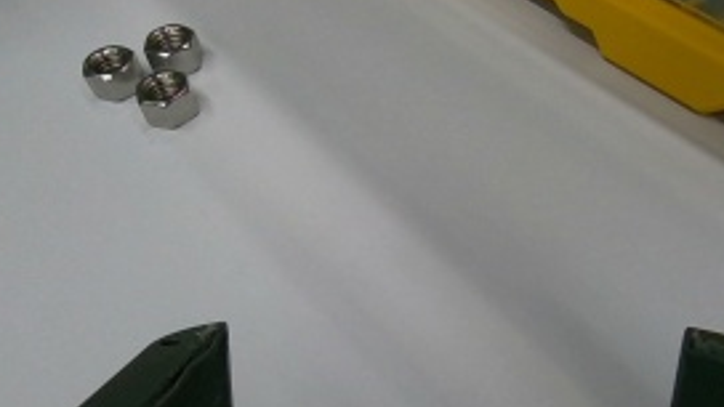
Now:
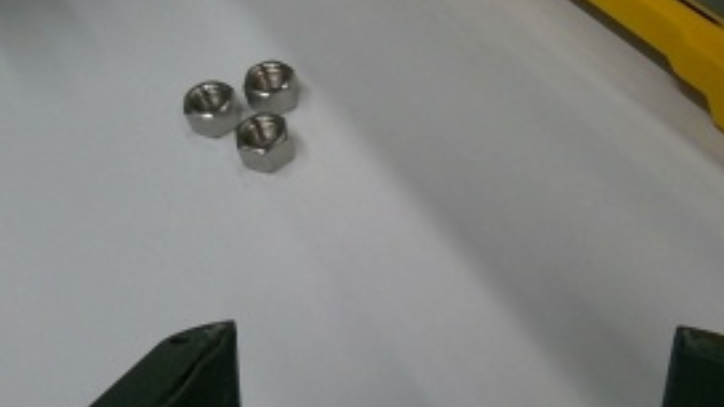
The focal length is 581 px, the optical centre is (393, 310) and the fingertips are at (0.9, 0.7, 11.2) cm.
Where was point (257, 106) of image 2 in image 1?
[158, 66]
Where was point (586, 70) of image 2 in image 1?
[480, 18]
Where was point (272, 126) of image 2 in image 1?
[174, 82]
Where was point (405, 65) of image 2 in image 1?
[307, 24]
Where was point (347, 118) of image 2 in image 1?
[250, 73]
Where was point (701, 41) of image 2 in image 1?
out of view
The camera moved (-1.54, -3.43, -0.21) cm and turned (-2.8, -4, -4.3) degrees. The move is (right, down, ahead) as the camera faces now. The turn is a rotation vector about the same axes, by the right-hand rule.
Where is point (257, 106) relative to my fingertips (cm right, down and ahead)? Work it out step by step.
In image 1: (158, 66)
Lens distortion: small
Corrected for the turn = (158, 66) rotated by (2.8, 4, 4.3) degrees = (219, 23)
Parallax in y = 23 - 106 = -83 px
Pixels from centre = 23 - 310 = -287 px
Depth = (focal length * move down - pixels from centre * move ahead) / parallax = (581 * (-3.43) - (-287) * (-0.21)) / (-83) = (-1992.83 - 60.27) / (-83) = -2053.1 / (-83) = 24.7 cm
Right of the camera = (x - centre x) * depth / focal length = (257 - 393) * 24.7 / 581 = -5.8 cm
Down from the camera = (y - centre y) * depth / focal length = (106 - 310) * 24.7 / 581 = -8.7 cm
Offset = (right, down, depth) - fingertips = (-5.8, -8.7, 24.7) - (0.9, 0.7, 11.2) = (-6.7, -9.4, 13.5) cm
Is that point where the fingertips would close? no
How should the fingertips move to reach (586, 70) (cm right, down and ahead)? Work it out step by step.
In image 1: (480, 18)
Lens distortion: small
Corrected for the turn = (480, 18) rotated by (2.8, 4, 4.3) degrees = (549, -14)
Parallax in y = -14 - 70 = -84 px
Pixels from centre = -14 - 310 = -324 px
Depth = (focal length * move down - pixels from centre * move ahead) / parallax = (581 * (-3.43) - (-324) * (-0.21)) / (-84) = (-1992.83 - 68.04) / (-84) = -2060.87 / (-84) = 24.5 cm
Right of the camera = (x - centre x) * depth / focal length = (586 - 393) * 24.5 / 581 = 8.1 cm
Down from the camera = (y - centre y) * depth / focal length = (70 - 310) * 24.5 / 581 = -10.1 cm
Offset = (right, down, depth) - fingertips = (8.1, -10.1, 24.5) - (0.9, 0.7, 11.2) = (7.2, -10.8, 13.3) cm
Is that point where the fingertips would close? no
